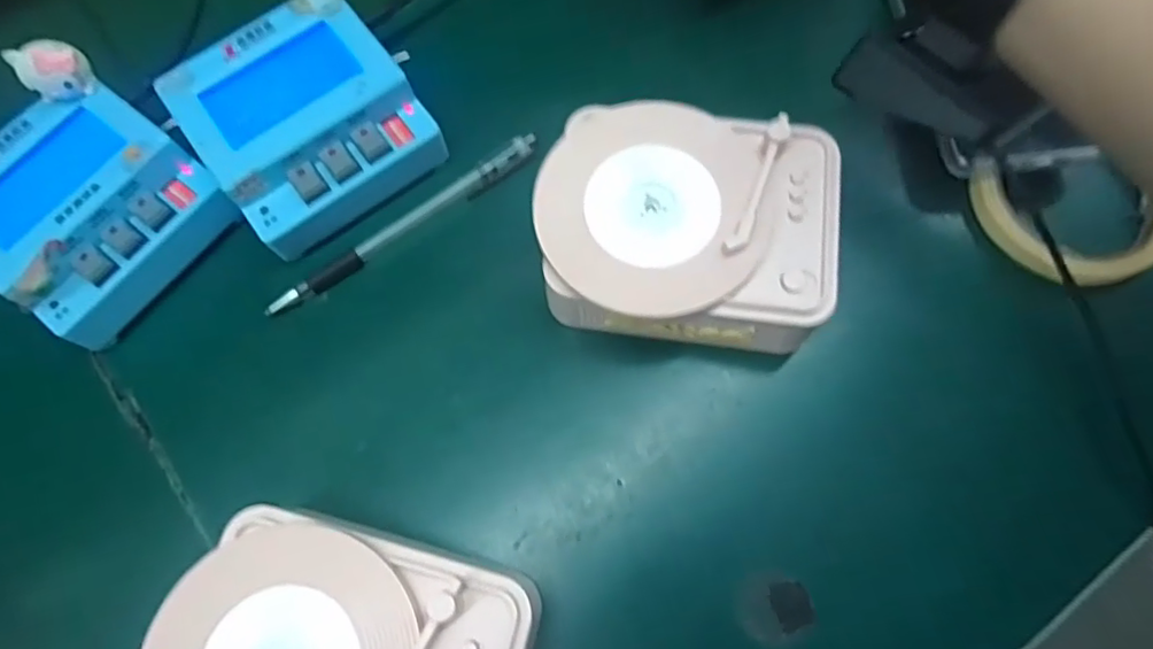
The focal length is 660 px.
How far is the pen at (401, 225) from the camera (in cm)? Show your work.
Opposite edges: (272, 315), (535, 139)
Actual span across the view ≈ 16.3 cm
Span in pixels = √((535 − 272)² + (315 − 139)²) = 316 px
Distance from the camera = focal length × actual span ÷ span in pixels = 660 × 16.3 ÷ 316 = 34.0 cm
